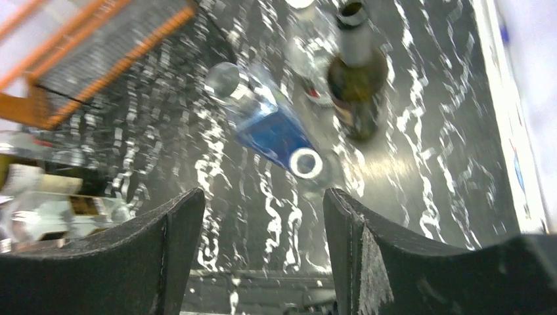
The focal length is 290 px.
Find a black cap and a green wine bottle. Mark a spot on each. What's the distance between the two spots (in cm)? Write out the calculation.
Black cap: at (353, 16), depth ~ 23.1 cm
Green wine bottle: at (358, 69), depth ~ 29.8 cm
Difference in the image plane ~ 3.2 cm
Depth difference = 29.8 - 23.1 = 6.7 cm
Straight-line distance = sqrt(difference in the image plane**2 + depth difference**2) = sqrt(3.2**2 + 6.7**2) = 7.4 cm
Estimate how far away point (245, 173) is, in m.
0.55
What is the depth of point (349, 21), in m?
0.23
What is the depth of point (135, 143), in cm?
64.5
